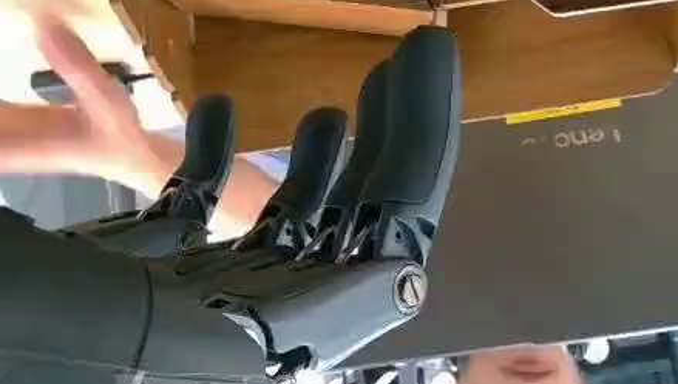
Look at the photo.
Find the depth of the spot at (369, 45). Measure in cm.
27.2 cm or so.
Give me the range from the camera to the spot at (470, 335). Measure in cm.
Maybe 38.9 cm.
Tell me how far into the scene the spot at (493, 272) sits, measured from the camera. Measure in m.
About 0.399 m.
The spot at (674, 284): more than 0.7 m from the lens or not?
No
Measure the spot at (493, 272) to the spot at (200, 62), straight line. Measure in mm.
My estimate is 220 mm.
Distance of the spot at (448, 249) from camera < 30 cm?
No
